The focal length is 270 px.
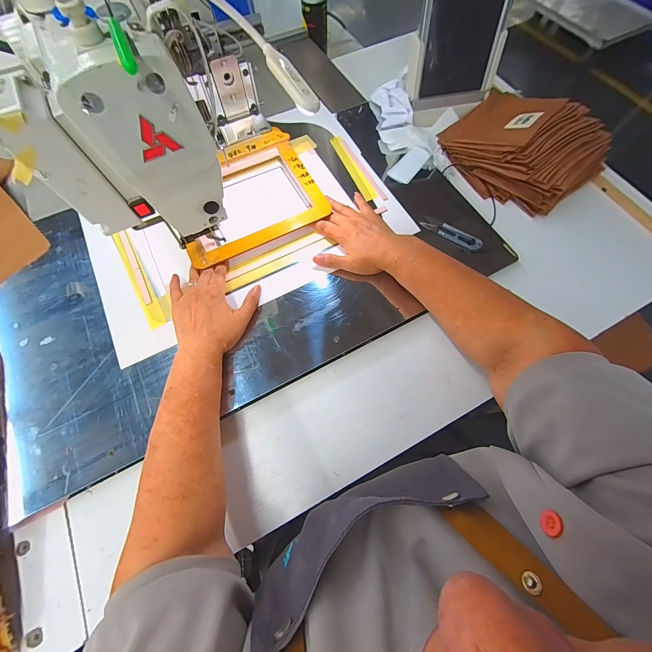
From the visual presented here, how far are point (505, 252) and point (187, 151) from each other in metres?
0.47

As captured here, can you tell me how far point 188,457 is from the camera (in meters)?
0.28

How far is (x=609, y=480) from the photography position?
185mm

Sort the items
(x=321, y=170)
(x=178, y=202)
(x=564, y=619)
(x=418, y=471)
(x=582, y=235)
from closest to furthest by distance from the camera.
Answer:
(x=564, y=619)
(x=418, y=471)
(x=178, y=202)
(x=321, y=170)
(x=582, y=235)

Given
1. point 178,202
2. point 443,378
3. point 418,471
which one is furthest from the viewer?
point 443,378

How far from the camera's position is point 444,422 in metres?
0.37

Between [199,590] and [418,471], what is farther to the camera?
[418,471]

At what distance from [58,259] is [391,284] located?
54.1cm

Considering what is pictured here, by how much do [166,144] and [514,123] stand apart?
1.860 ft

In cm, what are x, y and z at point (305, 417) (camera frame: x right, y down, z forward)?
(-2.8, 12.7, 38.1)

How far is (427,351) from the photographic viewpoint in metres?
0.41

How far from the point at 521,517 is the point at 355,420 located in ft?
0.67

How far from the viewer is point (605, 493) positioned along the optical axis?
183 millimetres

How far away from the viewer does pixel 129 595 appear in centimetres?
20.6

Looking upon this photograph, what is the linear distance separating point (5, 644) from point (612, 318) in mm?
1054

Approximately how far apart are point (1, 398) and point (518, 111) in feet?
3.13

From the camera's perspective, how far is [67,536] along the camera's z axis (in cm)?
33.0

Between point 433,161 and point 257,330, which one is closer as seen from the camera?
point 257,330

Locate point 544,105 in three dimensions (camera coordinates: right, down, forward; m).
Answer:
(0.396, -0.401, 0.498)

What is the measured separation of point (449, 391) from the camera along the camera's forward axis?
1.278 ft

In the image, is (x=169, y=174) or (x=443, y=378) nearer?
(x=169, y=174)

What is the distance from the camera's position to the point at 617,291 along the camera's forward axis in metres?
0.56

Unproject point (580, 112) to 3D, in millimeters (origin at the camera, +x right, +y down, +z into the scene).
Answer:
(441, -370, 475)
